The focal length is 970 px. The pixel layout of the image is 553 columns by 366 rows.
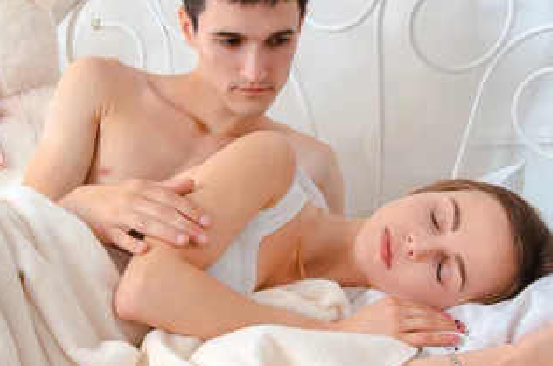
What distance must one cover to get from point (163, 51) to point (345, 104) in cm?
46

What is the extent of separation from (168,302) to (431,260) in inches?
15.3

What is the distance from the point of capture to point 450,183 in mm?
1487

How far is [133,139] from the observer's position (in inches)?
63.7

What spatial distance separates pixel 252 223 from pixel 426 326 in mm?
290

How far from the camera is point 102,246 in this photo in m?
1.24

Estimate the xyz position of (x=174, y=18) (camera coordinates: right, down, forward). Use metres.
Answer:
(-0.23, -0.37, 2.16)

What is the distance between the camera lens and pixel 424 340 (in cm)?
123

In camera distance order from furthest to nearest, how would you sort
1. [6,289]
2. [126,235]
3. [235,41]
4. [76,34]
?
[76,34] → [235,41] → [126,235] → [6,289]

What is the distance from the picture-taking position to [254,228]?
1380 millimetres

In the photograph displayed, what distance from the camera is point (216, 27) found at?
156cm

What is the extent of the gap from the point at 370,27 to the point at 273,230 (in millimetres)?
702

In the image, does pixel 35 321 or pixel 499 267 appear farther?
pixel 499 267

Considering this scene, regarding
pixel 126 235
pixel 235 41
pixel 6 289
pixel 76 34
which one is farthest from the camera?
pixel 76 34

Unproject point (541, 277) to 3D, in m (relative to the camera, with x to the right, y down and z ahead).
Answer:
(0.38, 0.13, 1.38)

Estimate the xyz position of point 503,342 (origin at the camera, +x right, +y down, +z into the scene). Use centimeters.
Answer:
(30, 21, 127)

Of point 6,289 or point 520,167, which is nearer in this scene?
point 6,289

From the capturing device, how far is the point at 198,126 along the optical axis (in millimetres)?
1685

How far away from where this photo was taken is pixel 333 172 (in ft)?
5.73

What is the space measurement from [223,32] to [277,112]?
540mm

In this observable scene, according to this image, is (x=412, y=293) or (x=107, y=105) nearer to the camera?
(x=412, y=293)

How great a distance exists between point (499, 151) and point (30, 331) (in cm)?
109

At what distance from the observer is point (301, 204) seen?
146 cm
